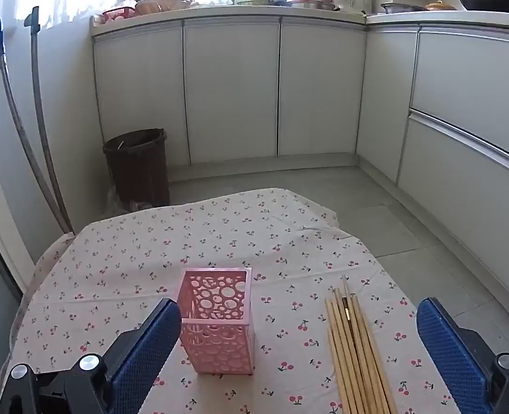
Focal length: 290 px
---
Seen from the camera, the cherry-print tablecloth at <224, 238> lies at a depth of 499 mm.
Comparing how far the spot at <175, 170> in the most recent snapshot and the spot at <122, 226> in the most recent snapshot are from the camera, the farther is the spot at <175, 170> in the most recent snapshot.
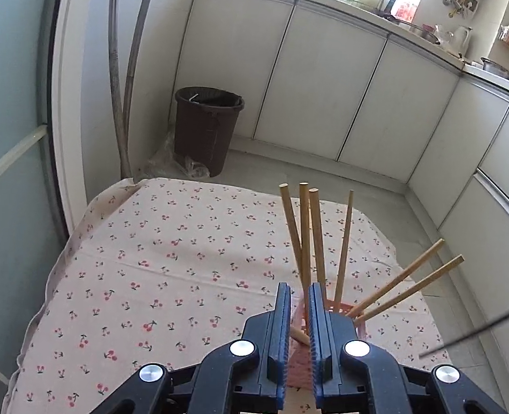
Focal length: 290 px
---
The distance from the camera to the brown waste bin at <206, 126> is 951 mm.
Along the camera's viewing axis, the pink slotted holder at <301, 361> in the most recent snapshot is 260 mm out.
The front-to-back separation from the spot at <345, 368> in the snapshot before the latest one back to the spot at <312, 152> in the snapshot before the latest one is 1077 mm.
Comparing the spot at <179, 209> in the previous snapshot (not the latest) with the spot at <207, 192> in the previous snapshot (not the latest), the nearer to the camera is the spot at <179, 209> in the previous snapshot (not the latest).
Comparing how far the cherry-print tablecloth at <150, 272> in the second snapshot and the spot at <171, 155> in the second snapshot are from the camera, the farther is the spot at <171, 155> in the second snapshot.
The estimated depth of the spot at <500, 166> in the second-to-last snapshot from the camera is 535 mm.
